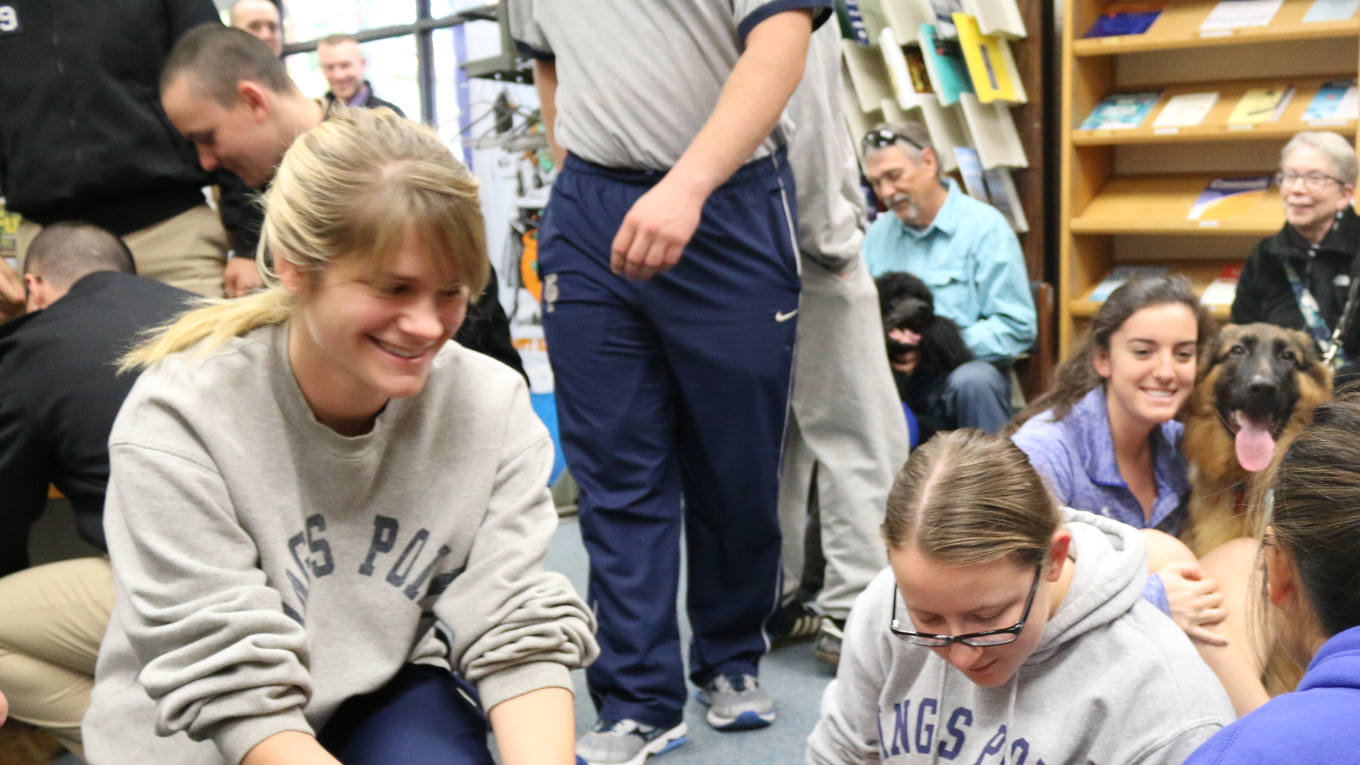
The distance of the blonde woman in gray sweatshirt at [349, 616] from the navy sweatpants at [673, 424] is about 1.13 m.
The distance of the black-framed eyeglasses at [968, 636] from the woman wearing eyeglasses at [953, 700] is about 0.15 m.
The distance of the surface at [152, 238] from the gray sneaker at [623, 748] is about 1.30 m.
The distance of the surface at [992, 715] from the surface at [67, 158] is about 2.15 m.
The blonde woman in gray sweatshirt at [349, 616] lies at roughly 2.11 m from the camera.
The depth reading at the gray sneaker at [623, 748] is 3.10 m.
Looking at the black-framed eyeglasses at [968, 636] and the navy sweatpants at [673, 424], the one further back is the navy sweatpants.
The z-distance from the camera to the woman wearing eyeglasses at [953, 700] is 2.12 m.
